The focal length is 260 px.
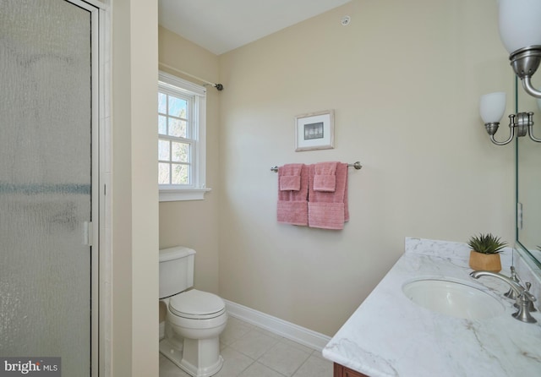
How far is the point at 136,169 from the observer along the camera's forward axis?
1.27 metres

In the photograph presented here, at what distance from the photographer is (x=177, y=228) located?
234 cm

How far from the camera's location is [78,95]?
4.37 ft

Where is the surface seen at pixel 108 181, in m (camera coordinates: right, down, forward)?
(-0.88, -0.04, 1.39)

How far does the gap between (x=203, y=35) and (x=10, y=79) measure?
1.64 metres

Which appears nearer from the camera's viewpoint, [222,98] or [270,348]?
[270,348]

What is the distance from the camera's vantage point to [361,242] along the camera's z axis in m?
1.87

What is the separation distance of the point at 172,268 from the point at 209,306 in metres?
0.49

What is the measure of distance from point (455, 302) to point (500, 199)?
693 millimetres

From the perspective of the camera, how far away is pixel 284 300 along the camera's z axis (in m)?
2.27

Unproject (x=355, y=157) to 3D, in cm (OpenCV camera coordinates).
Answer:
(63, -23, 190)

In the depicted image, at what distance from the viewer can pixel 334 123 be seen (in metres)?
1.99

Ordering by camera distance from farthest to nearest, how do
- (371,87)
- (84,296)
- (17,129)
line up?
1. (371,87)
2. (84,296)
3. (17,129)

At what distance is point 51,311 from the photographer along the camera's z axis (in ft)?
4.05

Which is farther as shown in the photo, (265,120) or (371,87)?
(265,120)

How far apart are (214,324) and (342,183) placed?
133 centimetres

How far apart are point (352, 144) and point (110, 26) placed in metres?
1.67

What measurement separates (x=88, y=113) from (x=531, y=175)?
2.18 metres

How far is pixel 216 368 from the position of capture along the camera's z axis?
70.8 inches

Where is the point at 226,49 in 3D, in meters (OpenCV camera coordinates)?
(-0.45, -1.42, 2.61)

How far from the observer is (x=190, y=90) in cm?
245

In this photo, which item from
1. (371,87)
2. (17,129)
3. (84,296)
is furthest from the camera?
(371,87)

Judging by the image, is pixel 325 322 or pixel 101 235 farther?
pixel 325 322
